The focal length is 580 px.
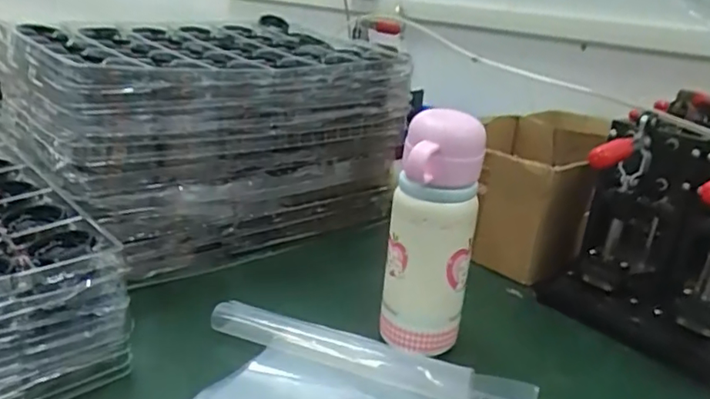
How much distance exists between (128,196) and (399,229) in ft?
0.931

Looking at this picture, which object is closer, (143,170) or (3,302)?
(3,302)

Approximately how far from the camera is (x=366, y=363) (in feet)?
1.597

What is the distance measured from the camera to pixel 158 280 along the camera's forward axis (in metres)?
0.611

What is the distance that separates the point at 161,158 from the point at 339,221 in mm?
275

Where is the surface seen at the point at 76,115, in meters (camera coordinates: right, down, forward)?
(-0.260, -0.078, 0.539)

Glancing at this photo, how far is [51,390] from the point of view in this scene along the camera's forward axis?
418 millimetres

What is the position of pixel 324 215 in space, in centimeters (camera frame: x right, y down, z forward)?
(-4.1, 2.2, 78.1)

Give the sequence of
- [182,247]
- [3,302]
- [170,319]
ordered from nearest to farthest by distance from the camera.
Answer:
[3,302]
[170,319]
[182,247]

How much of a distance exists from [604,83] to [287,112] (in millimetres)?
726

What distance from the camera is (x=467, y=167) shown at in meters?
0.468

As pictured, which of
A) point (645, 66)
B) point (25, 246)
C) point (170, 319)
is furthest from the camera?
point (645, 66)

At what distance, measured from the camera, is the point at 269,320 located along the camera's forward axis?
52.5 centimetres

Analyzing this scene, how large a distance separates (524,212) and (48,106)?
519 millimetres

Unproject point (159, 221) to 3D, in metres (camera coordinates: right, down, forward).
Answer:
(-0.208, 0.023, 0.614)

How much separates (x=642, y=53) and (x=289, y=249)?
30.72 inches

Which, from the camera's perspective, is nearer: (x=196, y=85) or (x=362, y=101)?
(x=196, y=85)

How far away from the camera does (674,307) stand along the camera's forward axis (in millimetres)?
577

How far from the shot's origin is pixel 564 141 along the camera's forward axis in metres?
0.899

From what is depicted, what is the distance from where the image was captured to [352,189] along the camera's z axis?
0.800m

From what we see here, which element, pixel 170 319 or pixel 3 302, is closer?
pixel 3 302

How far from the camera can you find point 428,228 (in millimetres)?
488

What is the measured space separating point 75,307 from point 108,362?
0.182 ft
